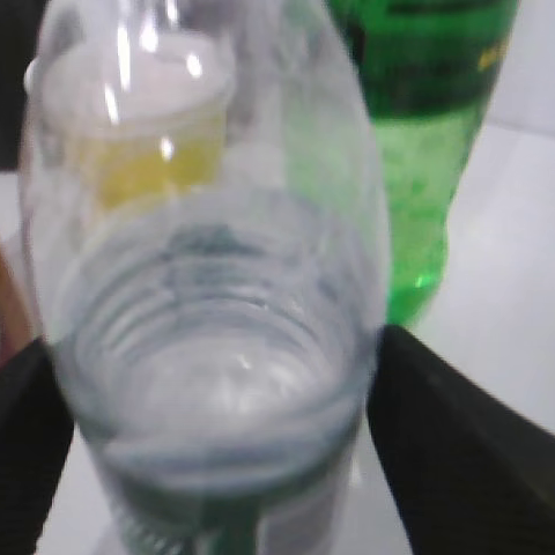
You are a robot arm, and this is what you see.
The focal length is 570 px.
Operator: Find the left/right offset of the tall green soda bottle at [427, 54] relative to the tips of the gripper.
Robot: Right 1.8 in.
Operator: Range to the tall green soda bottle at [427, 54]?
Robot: 5.0 in.
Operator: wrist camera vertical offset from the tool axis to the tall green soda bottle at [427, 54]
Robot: Up 2.4 in.
